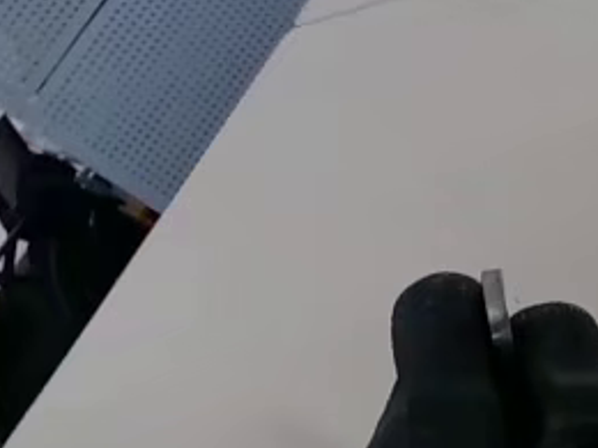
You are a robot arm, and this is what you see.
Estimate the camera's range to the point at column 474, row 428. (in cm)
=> It's 6.8 centimetres away.
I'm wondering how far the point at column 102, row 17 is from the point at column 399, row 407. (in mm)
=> I'd say 1538 millimetres.
